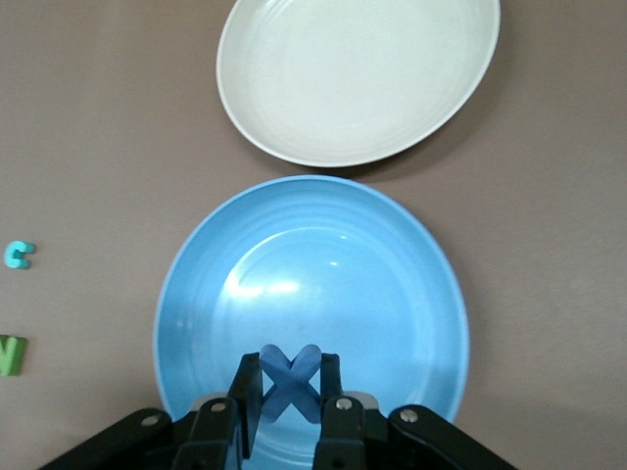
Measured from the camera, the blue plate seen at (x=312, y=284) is 25.5 cm away.
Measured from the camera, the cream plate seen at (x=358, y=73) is 27.7 cm away.
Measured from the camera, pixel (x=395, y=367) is 22.8 cm away.
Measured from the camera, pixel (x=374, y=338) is 23.5 cm away.
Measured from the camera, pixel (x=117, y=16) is 37.1 cm away.
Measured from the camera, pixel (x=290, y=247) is 26.3 cm away.
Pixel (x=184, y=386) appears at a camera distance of 25.1 cm.
